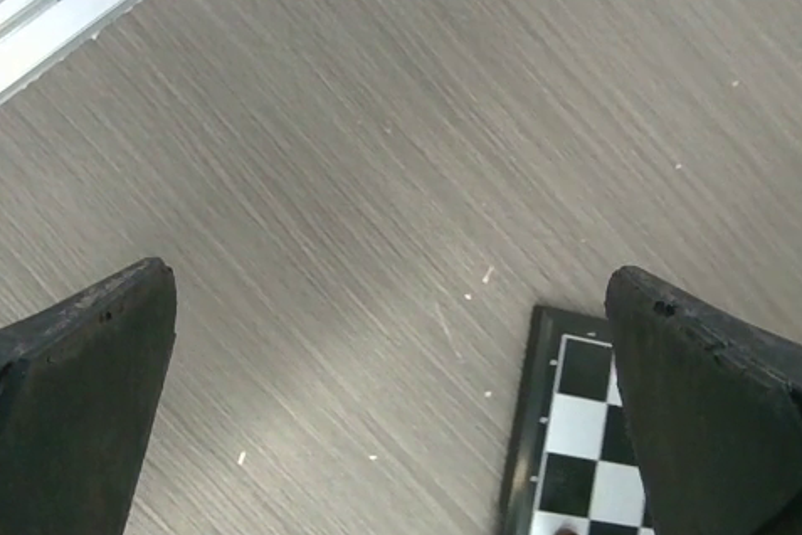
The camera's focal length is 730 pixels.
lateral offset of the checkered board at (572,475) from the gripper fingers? Right 9.6 cm
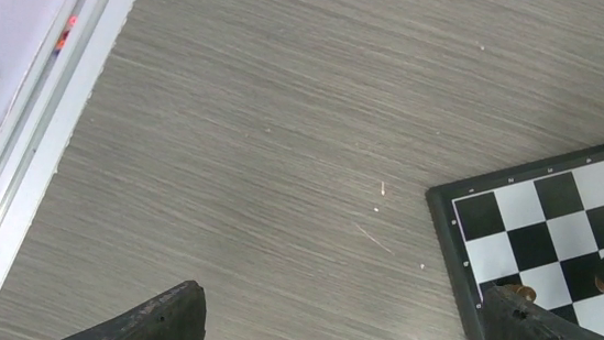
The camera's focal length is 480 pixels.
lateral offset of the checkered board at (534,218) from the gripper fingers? Right 13.9 cm
